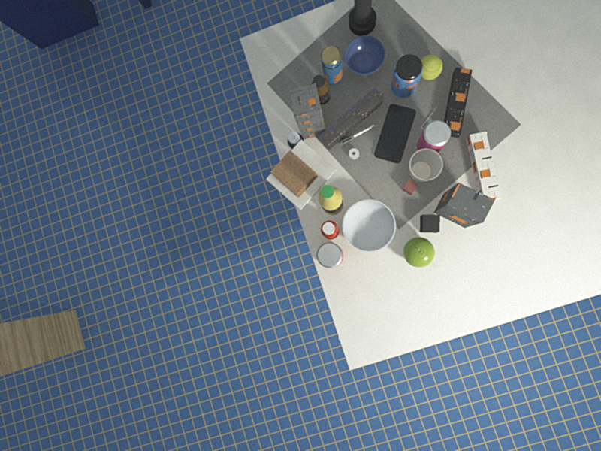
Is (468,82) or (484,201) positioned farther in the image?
(468,82)

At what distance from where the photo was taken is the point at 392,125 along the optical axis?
1.146 metres

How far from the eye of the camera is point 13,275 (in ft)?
6.627

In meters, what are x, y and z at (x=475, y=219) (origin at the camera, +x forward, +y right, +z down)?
(0.950, 0.410, -0.015)

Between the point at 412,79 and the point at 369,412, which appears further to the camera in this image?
the point at 369,412

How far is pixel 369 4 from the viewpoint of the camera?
107.5 centimetres

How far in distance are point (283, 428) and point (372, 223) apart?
1.141 meters

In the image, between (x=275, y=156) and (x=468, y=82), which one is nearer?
(x=468, y=82)

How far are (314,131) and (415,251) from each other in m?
0.428

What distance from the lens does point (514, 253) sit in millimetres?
1085

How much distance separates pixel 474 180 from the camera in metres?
1.115

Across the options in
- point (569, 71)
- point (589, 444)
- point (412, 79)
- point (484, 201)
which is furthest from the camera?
point (589, 444)

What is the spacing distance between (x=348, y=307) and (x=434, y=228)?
0.316 meters

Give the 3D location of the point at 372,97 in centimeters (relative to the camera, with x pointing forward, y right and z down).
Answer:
(111.6, 19.9, -35.2)

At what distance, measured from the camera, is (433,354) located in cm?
173.1

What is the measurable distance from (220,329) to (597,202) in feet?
4.904

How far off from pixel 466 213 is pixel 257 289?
1.124 metres

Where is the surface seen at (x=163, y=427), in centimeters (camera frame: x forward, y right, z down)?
(185.7, -62.7, 92.2)

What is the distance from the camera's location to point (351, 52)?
1.171m

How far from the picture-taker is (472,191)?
0.954m

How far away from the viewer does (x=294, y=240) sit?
72.84 inches

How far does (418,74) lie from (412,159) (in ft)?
0.704

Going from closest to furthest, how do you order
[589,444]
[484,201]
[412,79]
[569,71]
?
1. [484,201]
2. [412,79]
3. [569,71]
4. [589,444]
